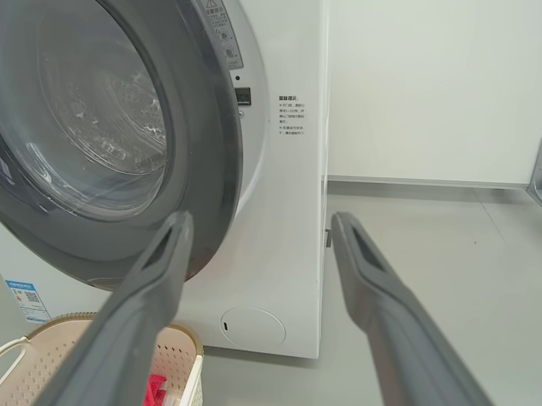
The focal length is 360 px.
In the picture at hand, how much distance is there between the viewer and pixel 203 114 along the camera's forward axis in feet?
0.953

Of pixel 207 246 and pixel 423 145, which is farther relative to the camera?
pixel 423 145

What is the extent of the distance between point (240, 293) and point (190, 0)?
38.4cm

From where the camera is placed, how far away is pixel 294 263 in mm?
469

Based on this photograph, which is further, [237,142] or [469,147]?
[469,147]

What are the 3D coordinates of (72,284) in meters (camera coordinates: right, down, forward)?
(-0.321, 0.132, 0.558)

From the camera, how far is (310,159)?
1.283 ft

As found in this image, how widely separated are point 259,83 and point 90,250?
311 millimetres

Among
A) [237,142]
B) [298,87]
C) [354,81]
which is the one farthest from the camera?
[354,81]

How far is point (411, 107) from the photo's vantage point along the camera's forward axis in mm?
902

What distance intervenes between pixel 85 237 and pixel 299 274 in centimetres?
28.9

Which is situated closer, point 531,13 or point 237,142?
point 237,142

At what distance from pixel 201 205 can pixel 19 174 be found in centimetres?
29.9

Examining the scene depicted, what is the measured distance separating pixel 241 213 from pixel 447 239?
638mm

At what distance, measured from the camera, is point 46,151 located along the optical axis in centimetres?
47.6

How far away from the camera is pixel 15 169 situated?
1.488ft

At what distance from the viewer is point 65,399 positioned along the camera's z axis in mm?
52

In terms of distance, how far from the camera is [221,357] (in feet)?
1.951

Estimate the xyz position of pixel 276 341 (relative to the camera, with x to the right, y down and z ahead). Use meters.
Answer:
(0.008, 0.213, 0.553)

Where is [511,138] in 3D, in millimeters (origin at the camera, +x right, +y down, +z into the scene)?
(591, -159, 899)

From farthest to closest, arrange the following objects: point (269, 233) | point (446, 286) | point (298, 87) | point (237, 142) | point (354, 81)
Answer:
1. point (354, 81)
2. point (446, 286)
3. point (269, 233)
4. point (298, 87)
5. point (237, 142)

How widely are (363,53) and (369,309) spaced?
885 millimetres

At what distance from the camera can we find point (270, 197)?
0.423 meters
